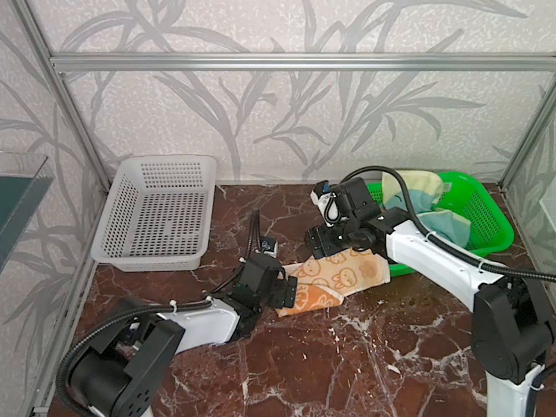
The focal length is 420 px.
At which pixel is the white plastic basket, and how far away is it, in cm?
(158, 217), 115.6 cm
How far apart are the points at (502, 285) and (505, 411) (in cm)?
18.8
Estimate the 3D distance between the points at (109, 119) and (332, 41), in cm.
60.9
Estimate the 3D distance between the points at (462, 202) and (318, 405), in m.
0.667
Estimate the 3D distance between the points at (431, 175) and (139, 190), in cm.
81.2
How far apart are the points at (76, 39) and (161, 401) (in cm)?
81.3
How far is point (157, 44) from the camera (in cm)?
95.4
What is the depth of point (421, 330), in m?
0.946
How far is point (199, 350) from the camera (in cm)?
91.7
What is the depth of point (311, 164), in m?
1.239
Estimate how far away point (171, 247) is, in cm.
109.0
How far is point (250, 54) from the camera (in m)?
0.974
